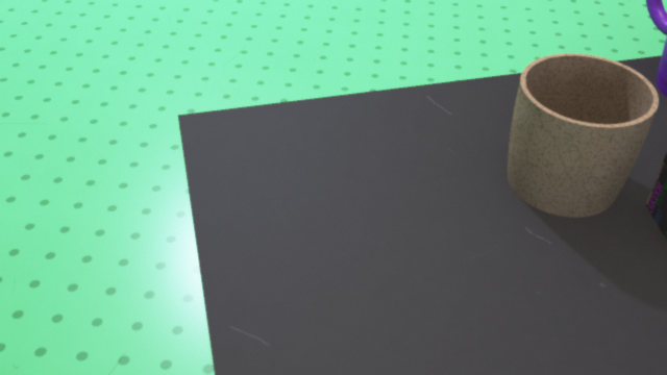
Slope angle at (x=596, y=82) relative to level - 89°
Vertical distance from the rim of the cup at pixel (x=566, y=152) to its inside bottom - 5 centimetres
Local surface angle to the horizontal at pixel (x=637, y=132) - 89°
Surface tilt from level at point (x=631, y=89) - 90°
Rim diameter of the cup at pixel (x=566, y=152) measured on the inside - 6 centimetres
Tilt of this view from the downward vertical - 49°
